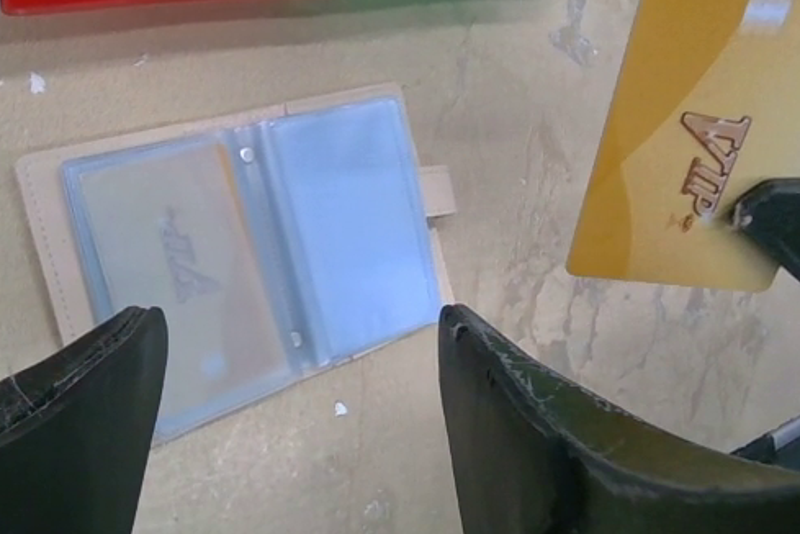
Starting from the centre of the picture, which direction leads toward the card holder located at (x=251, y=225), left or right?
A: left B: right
A
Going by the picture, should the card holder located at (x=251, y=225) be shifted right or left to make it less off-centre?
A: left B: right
B
